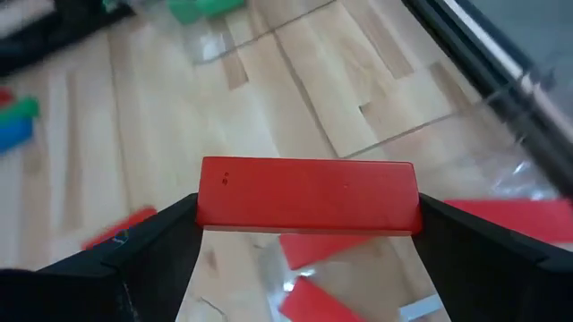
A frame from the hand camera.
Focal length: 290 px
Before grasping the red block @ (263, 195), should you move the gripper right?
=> no
